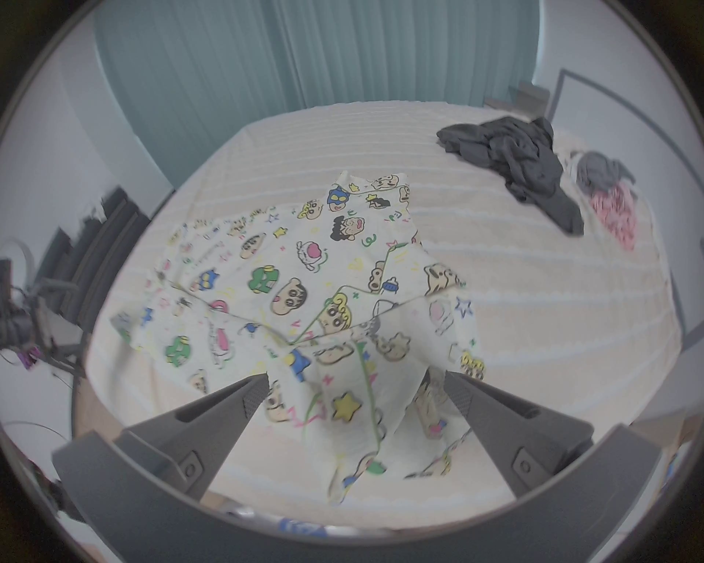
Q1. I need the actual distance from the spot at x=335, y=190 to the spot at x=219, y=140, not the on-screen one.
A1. 71.3in.

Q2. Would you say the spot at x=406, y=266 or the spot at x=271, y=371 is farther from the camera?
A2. The spot at x=406, y=266.

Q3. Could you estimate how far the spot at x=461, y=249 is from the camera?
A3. 9.9in.

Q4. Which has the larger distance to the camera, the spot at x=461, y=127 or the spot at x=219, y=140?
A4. The spot at x=219, y=140.

